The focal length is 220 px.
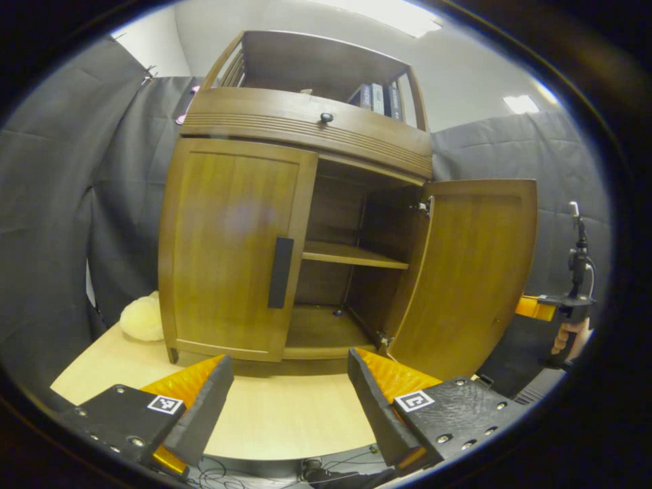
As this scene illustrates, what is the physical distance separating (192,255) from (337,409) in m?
0.567

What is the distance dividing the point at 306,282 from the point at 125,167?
987 millimetres

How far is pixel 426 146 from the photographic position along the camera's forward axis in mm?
458

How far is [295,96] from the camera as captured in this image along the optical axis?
36.5 centimetres

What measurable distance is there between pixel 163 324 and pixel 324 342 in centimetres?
44.5

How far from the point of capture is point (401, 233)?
1.871 ft

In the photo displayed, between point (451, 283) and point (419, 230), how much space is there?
168 mm

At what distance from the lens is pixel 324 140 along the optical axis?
396 mm

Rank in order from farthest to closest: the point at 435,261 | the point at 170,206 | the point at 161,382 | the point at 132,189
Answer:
the point at 132,189, the point at 435,261, the point at 170,206, the point at 161,382

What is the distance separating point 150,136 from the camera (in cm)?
61.4

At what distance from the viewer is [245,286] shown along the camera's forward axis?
1.286 ft

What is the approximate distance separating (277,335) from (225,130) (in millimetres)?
503

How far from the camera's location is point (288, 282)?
40.8 centimetres

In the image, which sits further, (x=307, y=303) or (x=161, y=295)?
(x=307, y=303)

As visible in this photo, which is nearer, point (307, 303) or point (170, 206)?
point (170, 206)

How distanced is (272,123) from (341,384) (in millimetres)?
783

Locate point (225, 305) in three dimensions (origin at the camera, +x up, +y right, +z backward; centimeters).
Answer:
(-14.1, -19.7, -38.7)

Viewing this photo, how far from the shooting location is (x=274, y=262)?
0.378 m

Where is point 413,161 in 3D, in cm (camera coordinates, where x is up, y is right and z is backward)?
(22.0, 21.7, -45.5)

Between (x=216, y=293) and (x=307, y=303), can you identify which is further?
(x=307, y=303)

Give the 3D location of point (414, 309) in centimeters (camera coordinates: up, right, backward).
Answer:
(-17.3, 22.1, -47.6)

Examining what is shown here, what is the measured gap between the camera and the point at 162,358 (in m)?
0.398

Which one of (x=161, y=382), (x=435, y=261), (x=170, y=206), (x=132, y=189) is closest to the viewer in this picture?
(x=161, y=382)
